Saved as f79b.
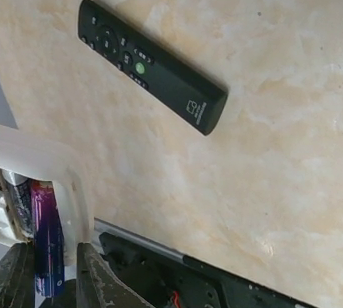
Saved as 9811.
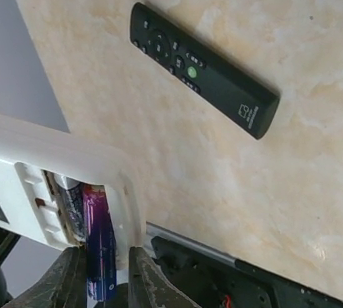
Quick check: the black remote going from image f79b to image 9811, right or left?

right

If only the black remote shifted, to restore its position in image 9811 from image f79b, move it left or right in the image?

right

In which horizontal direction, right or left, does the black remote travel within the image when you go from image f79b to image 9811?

right

